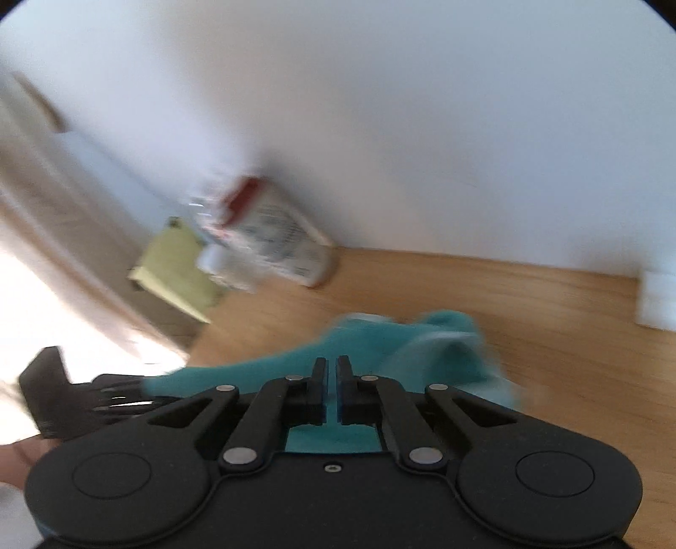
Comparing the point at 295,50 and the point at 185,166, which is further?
the point at 185,166

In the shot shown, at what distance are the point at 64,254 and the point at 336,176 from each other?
3.277 ft

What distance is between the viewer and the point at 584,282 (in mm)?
204

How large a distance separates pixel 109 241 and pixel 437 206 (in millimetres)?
1084

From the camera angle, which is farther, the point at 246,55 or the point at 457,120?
the point at 246,55

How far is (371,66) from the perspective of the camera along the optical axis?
16.0 cm

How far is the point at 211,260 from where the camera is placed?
0.641 meters

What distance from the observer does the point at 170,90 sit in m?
0.294

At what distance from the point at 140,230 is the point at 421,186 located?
1.077 meters

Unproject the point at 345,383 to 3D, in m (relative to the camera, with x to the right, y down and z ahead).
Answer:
(0.004, 0.030, 0.099)

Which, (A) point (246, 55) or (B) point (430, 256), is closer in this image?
(A) point (246, 55)

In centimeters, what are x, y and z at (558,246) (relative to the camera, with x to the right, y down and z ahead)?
(17.8, -3.3, 20.3)

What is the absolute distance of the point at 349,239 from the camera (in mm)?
447

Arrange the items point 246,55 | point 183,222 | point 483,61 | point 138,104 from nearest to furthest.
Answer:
1. point 483,61
2. point 246,55
3. point 138,104
4. point 183,222

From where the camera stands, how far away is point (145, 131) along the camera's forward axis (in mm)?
454

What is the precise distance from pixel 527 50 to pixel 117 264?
3.819ft

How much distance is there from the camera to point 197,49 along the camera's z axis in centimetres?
20.6

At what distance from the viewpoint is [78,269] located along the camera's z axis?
31.45 inches

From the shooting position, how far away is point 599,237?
0.534ft

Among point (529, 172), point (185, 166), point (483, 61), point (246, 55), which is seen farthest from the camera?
point (185, 166)

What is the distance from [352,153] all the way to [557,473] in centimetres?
26.9

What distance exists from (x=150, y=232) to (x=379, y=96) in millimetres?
1087

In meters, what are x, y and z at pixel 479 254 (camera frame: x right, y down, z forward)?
(0.145, -0.034, 0.291)
